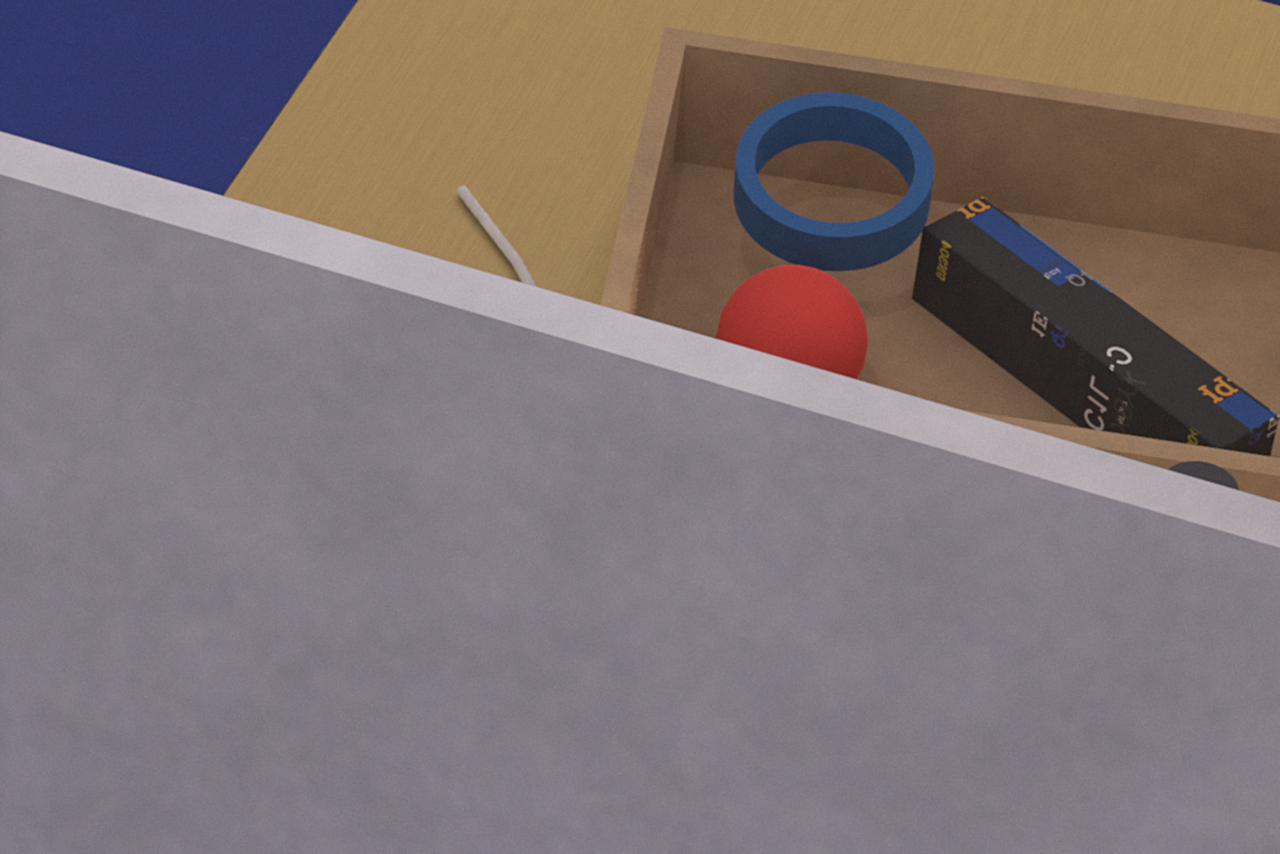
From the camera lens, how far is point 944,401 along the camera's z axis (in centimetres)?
221.2

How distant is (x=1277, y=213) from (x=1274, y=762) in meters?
0.84

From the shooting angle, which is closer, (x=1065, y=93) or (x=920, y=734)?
(x=920, y=734)

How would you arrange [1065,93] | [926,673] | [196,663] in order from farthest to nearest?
[1065,93]
[196,663]
[926,673]

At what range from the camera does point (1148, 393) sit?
7.079 feet

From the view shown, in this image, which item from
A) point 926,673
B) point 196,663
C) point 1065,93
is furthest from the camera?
point 1065,93

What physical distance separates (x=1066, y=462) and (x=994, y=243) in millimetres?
780

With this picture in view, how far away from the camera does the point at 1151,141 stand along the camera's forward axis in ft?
7.49

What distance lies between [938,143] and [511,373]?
2.731 feet

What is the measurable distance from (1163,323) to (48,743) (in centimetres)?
76.1

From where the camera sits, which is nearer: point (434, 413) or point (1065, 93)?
point (434, 413)

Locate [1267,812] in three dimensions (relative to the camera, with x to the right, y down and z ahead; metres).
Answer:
(0.201, 0.123, 1.506)

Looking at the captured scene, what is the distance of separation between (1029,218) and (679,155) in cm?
17.5

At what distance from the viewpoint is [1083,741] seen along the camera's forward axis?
4.968 ft

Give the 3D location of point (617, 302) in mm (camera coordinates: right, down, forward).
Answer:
(-10, -56, 2135)

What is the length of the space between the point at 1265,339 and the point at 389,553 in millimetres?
800

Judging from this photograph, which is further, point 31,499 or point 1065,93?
point 1065,93

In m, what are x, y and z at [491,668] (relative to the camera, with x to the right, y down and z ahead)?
(-0.050, 0.081, 1.586)

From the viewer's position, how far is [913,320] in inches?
88.76

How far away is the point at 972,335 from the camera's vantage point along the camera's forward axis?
224.0cm

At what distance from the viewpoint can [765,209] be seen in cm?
220.7

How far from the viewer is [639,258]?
2173 mm

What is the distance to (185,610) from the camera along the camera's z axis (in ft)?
5.31
